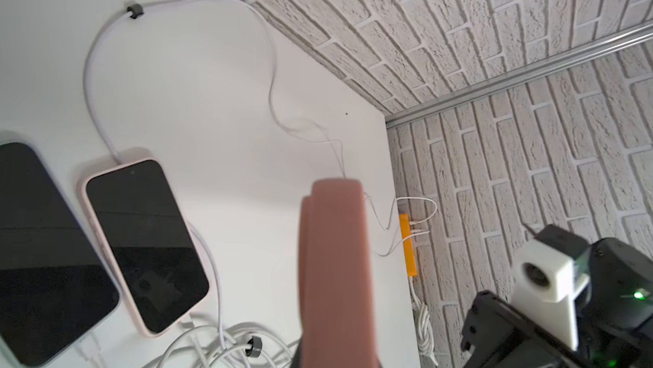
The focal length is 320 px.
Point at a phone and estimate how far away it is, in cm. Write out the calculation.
Location: (128, 198)
Edges: (114, 168), (179, 319)
Size in pixels = sqrt((179 - 114)^2 + (319 - 168)^2) = 164 px
Physical size: about 15.0 cm
Distance from the camera = focal length * physical size / size in pixels = 320 * 15.0 / 164 = 29.3 cm
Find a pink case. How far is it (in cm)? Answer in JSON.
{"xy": [84, 198], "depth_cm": 27.3}
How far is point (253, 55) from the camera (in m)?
0.51
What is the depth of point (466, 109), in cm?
86.5
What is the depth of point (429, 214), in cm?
87.3
